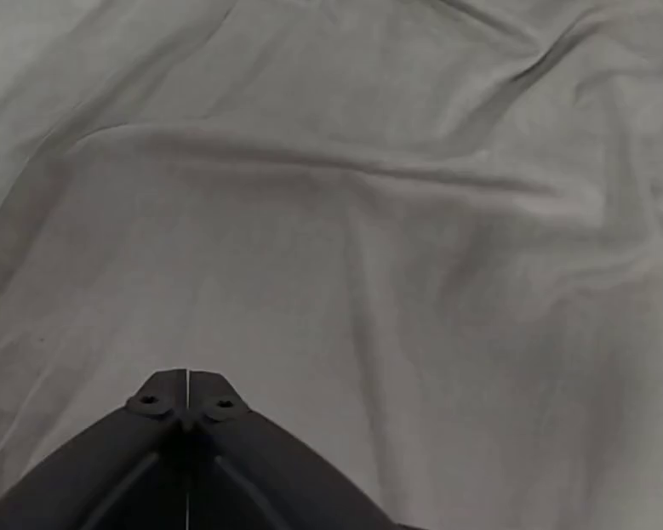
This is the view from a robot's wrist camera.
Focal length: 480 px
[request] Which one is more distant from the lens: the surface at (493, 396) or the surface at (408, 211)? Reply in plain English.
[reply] The surface at (408, 211) is the farther one.
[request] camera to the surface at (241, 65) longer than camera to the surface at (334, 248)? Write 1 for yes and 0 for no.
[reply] 1
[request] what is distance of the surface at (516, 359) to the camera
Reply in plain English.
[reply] 21.0 cm from the camera.
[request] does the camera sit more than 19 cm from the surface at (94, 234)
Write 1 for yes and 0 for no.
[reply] 1
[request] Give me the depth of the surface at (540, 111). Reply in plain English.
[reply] Maybe 25.5 cm.
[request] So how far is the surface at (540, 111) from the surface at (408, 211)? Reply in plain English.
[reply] 10.1 cm or so.
